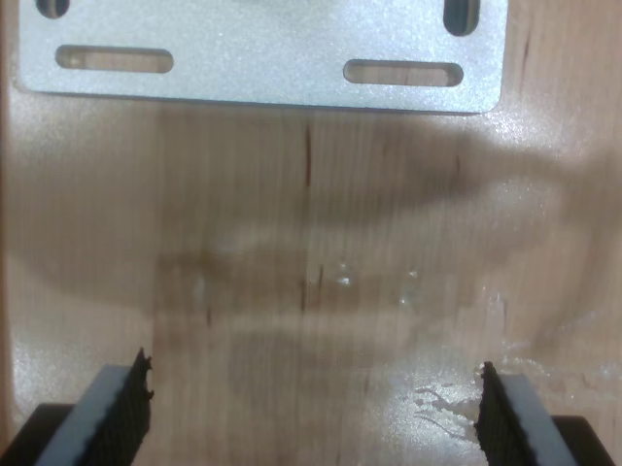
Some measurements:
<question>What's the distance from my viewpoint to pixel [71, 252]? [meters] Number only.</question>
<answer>0.164</answer>
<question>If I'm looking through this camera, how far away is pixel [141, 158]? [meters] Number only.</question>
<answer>0.159</answer>
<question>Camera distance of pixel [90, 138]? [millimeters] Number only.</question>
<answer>158</answer>
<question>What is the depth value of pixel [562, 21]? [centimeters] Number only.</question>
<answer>15.3</answer>
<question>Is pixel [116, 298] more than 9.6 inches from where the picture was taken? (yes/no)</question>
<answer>no</answer>
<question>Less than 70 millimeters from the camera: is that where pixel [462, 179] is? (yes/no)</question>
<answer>no</answer>
